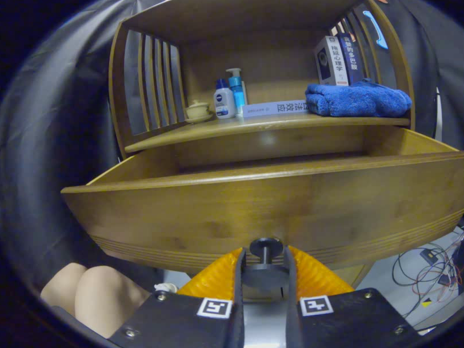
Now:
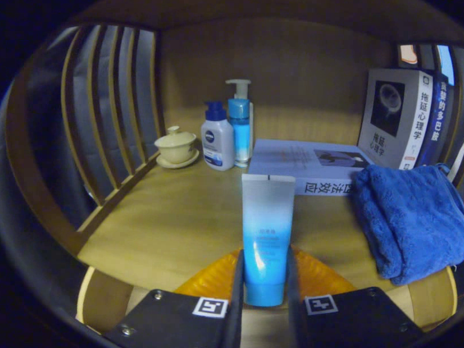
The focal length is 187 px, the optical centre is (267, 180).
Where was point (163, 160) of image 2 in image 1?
[189, 118]
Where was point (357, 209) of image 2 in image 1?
[310, 108]
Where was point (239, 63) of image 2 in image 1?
[232, 61]
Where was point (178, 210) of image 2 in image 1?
[200, 126]
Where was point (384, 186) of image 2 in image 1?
[314, 85]
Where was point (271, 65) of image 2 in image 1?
[252, 59]
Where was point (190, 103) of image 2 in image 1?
[204, 88]
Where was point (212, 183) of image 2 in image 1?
[222, 120]
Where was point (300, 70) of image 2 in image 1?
[269, 59]
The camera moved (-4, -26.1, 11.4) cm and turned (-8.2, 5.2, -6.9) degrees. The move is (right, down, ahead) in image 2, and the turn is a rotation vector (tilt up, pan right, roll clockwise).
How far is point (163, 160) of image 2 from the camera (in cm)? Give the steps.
Same point in image 1: (189, 118)
Lens distortion: too large to triangulate
Depth by eye ≈ 32.1 cm
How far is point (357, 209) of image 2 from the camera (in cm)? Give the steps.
Same point in image 1: (310, 108)
Lens distortion: too large to triangulate
Depth by eye ≈ 23.2 cm
